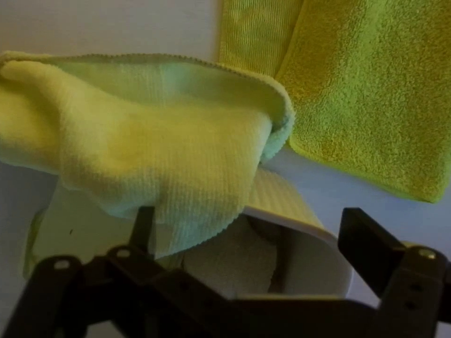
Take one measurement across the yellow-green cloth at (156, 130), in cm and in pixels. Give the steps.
Real span ≈ 14.9 cm
Endpoints: (23, 53), (251, 186)
Span in pixels = √((251 − 23)² + (186 − 53)²) = 264 px
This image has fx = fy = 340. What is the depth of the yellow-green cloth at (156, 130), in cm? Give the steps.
Distance = focal length × real span ÷ span in pixels = 340 × 14.9 ÷ 264 = 19.2 cm
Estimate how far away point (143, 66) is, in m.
0.201
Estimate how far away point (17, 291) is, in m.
0.411
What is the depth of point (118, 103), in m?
0.196
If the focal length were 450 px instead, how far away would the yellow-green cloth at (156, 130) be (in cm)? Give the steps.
Distance = focal length × real span ÷ span in pixels = 450 × 14.9 ÷ 264 = 25.4 cm
